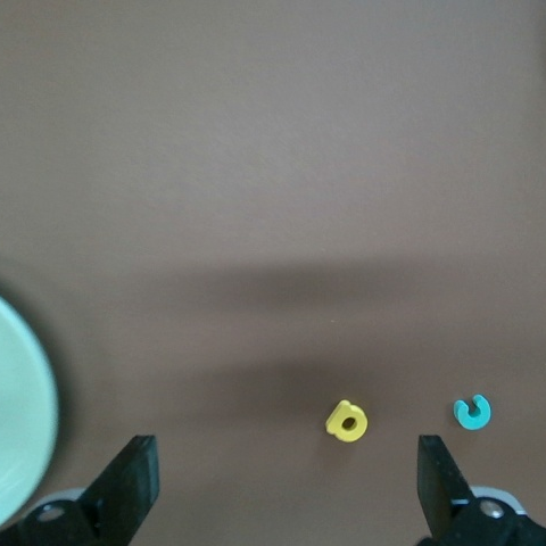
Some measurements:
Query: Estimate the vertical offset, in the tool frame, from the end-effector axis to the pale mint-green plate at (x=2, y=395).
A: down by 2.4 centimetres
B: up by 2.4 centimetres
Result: A: down by 2.4 centimetres
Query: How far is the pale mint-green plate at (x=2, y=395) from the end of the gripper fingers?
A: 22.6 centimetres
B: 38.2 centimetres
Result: A: 22.6 centimetres
